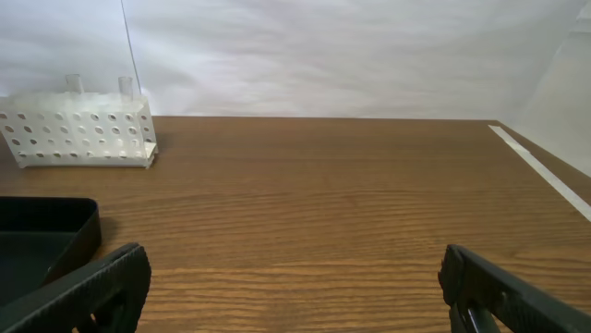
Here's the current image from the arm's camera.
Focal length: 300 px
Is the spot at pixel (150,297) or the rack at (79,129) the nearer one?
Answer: The spot at pixel (150,297)
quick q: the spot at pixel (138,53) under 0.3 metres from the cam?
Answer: No
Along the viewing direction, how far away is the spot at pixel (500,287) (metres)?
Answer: 0.072 metres
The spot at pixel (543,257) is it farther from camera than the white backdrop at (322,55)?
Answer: No
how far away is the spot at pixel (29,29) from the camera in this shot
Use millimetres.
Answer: 502 millimetres
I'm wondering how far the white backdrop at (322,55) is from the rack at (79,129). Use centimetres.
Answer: 42.1 centimetres
